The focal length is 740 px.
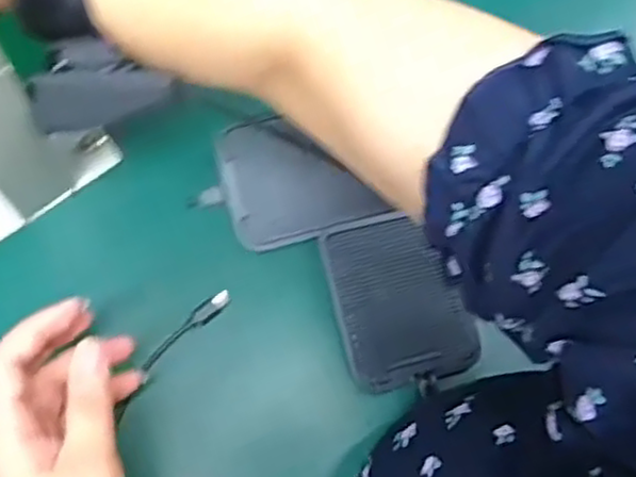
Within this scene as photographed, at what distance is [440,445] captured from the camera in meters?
0.287

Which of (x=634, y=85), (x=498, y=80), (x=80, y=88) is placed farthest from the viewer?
(x=80, y=88)

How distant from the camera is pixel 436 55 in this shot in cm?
28.7

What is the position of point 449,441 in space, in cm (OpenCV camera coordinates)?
(5.1, 7.8, 28.6)

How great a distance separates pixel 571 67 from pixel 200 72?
0.166 meters

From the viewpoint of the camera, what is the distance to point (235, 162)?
1.434 ft

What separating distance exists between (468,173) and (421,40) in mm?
73

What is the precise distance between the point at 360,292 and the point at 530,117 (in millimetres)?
216

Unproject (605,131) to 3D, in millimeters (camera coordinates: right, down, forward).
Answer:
(85, -32, 218)

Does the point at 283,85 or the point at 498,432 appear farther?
the point at 283,85

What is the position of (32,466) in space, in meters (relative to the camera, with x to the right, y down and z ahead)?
(-0.116, 0.093, 0.297)

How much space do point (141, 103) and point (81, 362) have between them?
0.125 metres

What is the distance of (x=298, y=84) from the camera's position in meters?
0.305

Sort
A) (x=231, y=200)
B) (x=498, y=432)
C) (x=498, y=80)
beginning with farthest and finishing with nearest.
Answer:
(x=231, y=200) > (x=498, y=432) > (x=498, y=80)

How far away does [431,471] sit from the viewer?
28.0cm

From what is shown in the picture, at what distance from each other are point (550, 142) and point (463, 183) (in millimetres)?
31

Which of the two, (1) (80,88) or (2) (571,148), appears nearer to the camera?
(2) (571,148)

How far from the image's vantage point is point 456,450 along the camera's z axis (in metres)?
0.280

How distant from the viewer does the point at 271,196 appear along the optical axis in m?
0.439

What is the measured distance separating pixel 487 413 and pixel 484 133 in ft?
0.369

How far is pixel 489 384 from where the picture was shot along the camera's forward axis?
29.9 cm

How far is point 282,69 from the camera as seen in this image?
1.003 ft

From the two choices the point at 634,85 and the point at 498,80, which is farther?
the point at 498,80
